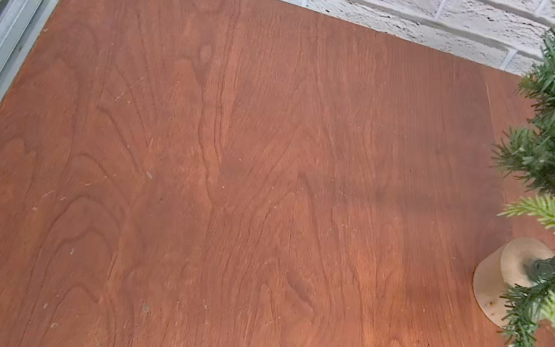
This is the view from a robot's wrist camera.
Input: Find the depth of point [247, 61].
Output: I'd say 45.6 cm.
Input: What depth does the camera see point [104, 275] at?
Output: The depth is 31.8 cm.
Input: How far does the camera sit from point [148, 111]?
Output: About 40.7 cm.
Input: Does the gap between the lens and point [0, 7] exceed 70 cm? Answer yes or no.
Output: no
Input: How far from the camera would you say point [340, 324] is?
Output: That's 30.3 cm.
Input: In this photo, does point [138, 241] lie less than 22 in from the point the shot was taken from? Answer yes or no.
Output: yes
